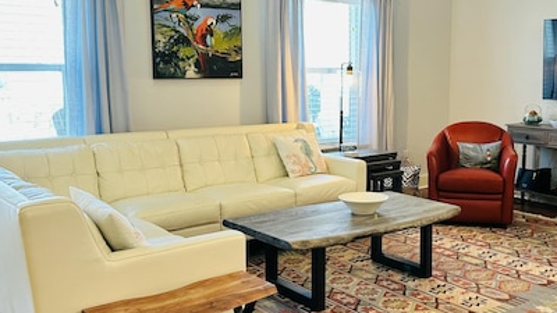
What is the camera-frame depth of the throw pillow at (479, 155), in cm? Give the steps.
Edge pixels: (458, 156), (500, 155)
Real size parallel to the image plane ≈ 37.5 cm
Apparent size = √((500 − 458)² + (156 − 155)²) = 42 px
Focal length ≈ 620 px
Depth = focal length × real size / apparent size = 620 × 37.5 / 42 = 553.6 cm
